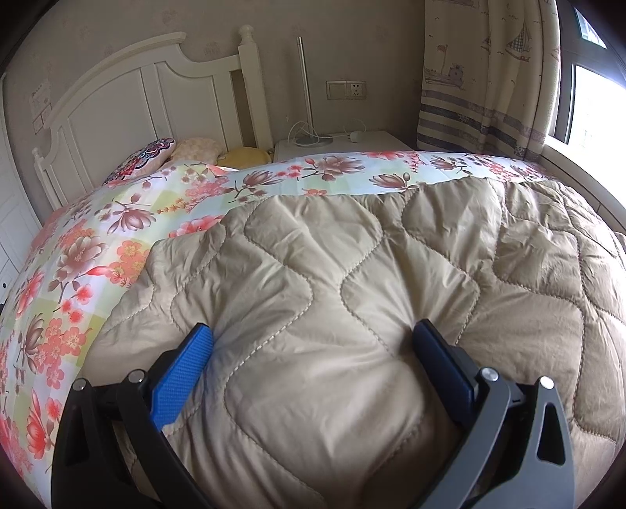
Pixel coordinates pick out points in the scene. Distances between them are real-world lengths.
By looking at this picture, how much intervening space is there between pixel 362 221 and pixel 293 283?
2.26 inches

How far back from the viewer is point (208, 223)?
0.273 meters

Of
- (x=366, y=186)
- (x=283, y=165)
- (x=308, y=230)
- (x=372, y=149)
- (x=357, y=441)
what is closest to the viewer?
(x=357, y=441)

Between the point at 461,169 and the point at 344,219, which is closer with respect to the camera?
the point at 344,219

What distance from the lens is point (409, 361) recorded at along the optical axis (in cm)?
9.4

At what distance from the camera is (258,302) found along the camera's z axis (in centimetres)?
11.1

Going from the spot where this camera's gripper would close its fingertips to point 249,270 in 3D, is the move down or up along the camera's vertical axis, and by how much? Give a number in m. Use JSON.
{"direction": "up", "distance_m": 0.028}

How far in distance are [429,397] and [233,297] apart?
102 mm

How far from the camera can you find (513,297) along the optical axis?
9.3 centimetres

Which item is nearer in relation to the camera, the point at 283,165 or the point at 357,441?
the point at 357,441

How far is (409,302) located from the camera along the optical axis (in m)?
0.112

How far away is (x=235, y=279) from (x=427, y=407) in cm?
10.9

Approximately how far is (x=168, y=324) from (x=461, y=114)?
3.153 ft

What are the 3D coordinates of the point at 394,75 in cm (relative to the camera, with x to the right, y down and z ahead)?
(36.8, -81.3, 80.7)

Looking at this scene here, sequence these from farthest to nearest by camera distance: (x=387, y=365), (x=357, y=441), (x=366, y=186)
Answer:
(x=366, y=186)
(x=387, y=365)
(x=357, y=441)

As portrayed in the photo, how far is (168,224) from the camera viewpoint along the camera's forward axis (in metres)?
0.274

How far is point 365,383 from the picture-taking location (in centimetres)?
8.3

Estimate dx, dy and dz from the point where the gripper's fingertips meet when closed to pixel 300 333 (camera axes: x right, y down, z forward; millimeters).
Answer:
(-5, -3, -33)

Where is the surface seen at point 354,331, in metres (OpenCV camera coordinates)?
(0.019, 0.032, 0.100)

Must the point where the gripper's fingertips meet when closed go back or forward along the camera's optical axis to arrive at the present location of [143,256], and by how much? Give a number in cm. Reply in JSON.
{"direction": "forward", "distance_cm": 9.7}

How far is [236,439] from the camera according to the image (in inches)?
2.75

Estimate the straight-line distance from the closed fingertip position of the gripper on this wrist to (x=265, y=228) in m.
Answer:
0.059

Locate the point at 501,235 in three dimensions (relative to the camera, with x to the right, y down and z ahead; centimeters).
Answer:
(11.9, -1.4, 11.7)

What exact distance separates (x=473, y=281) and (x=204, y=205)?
0.322 m

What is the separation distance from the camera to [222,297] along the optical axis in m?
0.120

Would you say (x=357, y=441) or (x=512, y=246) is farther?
(x=512, y=246)

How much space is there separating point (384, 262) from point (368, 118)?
1.063 meters
